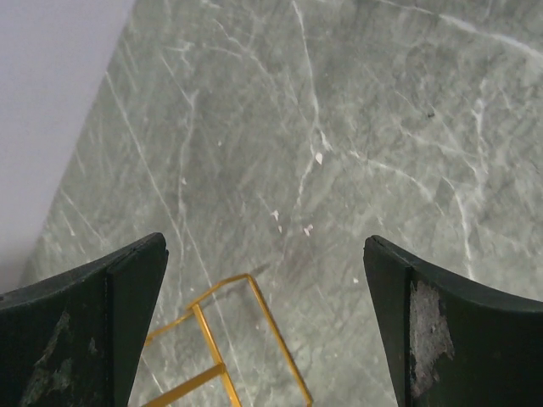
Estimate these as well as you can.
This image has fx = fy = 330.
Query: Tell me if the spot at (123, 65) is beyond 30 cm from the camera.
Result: Yep.
